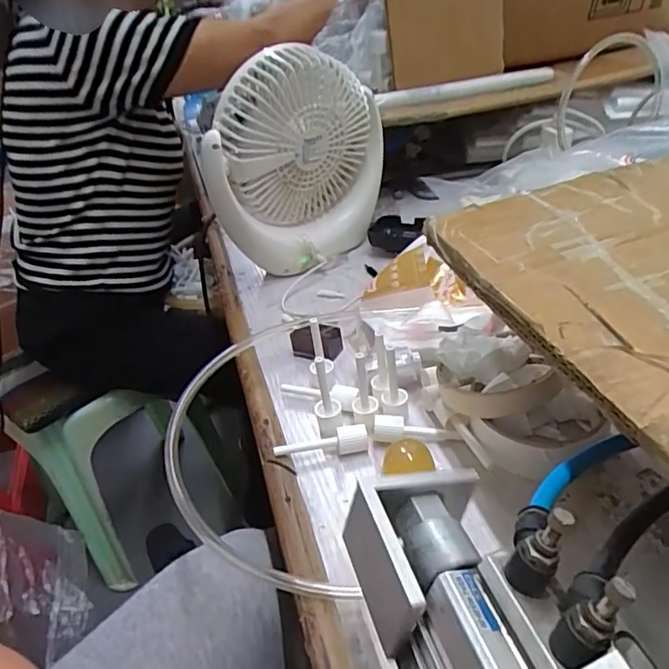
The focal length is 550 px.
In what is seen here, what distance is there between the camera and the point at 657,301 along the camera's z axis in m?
0.240

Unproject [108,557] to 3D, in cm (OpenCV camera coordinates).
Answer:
(-42.8, 42.2, 103.6)

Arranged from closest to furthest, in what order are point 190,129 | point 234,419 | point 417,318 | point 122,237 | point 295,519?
point 295,519, point 417,318, point 122,237, point 190,129, point 234,419

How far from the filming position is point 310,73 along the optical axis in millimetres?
531

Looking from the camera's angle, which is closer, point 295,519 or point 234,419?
point 295,519

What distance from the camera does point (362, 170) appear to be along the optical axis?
61.1 centimetres

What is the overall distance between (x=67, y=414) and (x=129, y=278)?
10.00 inches

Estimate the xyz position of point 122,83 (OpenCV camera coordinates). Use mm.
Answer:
(-273, -323, 705)

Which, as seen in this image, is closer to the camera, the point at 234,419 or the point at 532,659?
the point at 532,659

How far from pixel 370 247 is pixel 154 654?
1.442ft

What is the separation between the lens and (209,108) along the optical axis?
3.270 feet

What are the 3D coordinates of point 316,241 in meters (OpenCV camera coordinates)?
(-0.020, -0.102, 0.605)

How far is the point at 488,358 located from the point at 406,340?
0.083 m

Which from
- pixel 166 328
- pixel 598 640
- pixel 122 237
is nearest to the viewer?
pixel 598 640

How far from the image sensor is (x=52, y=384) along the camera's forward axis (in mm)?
917

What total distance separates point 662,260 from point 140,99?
0.697 m

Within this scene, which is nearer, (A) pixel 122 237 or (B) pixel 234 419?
(A) pixel 122 237

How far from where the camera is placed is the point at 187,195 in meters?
1.020

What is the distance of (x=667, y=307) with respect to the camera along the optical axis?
0.237m

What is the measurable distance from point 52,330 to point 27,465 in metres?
0.489

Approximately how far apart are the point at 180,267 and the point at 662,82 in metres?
0.793

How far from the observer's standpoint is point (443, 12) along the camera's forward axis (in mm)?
620

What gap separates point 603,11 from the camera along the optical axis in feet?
2.451
